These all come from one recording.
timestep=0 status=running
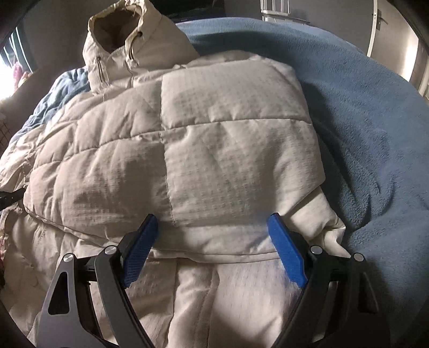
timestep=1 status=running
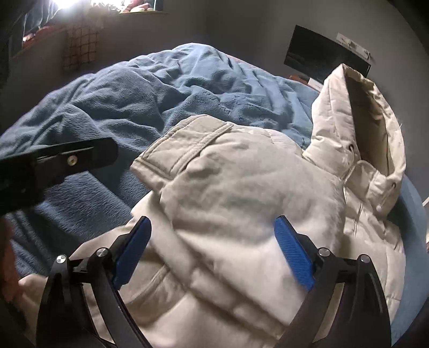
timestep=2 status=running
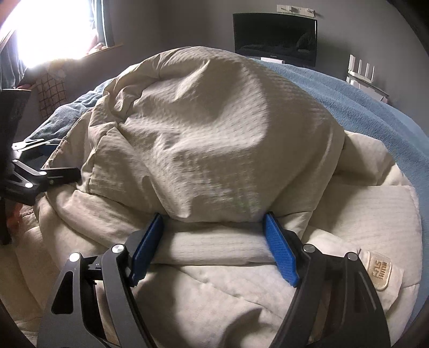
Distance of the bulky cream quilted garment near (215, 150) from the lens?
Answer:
4.2 in
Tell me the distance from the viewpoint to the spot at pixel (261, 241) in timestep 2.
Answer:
3.8 in
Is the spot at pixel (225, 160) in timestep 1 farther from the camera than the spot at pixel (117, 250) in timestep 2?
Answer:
yes
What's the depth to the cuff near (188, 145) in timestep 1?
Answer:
5.6 in
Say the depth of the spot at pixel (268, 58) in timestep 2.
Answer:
39.5 in
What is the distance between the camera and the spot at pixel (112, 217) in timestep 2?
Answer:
3.7 in
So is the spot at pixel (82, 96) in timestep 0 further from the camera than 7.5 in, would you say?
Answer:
yes
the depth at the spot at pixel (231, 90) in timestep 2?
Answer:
4.9 in
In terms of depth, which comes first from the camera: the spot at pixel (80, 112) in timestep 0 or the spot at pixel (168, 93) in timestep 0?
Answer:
the spot at pixel (168, 93) in timestep 0
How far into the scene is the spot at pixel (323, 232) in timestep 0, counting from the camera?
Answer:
3.6 in
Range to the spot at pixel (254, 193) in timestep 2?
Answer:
4.1 in
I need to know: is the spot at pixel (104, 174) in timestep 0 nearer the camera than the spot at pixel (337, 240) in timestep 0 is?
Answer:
no
